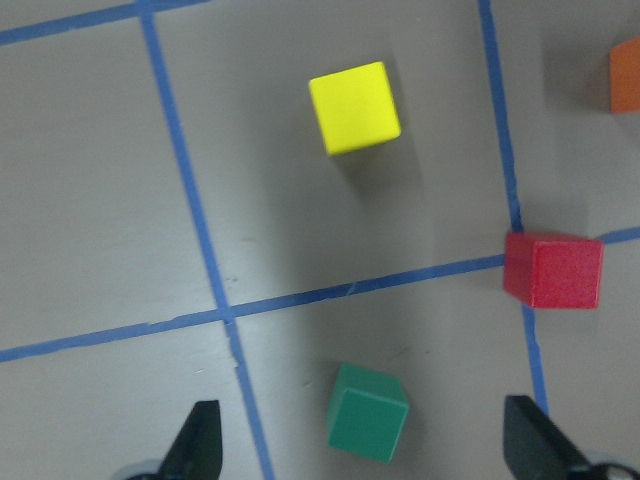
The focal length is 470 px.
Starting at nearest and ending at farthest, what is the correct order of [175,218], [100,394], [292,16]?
1. [292,16]
2. [175,218]
3. [100,394]

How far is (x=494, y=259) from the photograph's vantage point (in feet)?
1.23

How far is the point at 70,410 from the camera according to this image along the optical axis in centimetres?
40.3

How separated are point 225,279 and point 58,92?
0.19 metres

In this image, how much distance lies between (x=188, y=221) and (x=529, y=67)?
0.921ft

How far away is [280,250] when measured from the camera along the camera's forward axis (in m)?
0.38

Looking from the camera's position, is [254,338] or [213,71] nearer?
[213,71]

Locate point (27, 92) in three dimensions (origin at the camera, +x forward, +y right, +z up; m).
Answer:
(0.348, -0.225, 0.110)

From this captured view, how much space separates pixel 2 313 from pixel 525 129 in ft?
1.45

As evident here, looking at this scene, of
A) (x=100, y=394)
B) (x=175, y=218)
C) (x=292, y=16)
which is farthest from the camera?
(x=100, y=394)

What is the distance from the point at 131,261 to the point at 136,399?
4.82 inches

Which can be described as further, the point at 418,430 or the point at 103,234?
the point at 418,430

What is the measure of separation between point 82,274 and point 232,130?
0.17 meters

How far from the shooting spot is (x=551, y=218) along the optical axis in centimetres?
36.2

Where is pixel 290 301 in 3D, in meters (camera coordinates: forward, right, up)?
(0.384, -0.031, -0.052)

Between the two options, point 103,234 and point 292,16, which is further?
point 103,234

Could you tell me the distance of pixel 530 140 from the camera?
34.7 cm

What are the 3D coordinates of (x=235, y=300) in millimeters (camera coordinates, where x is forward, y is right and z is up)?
(384, -76, -51)

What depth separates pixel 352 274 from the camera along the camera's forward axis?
0.38 meters

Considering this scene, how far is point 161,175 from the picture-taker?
0.36m

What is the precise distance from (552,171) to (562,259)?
0.07 m

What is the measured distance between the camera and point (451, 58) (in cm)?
34.1

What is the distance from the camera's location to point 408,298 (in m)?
0.38
